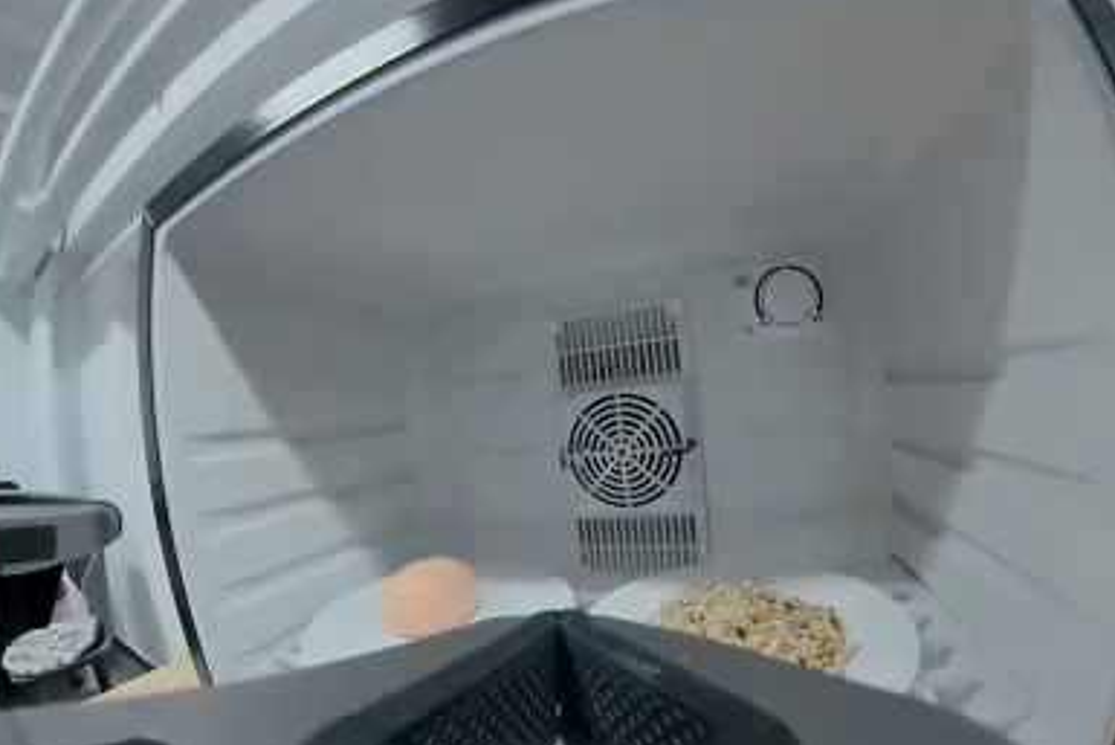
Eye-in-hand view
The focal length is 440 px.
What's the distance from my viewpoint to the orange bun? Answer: around 22.0 cm
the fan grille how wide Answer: around 8.0 cm
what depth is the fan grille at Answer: around 30.2 cm
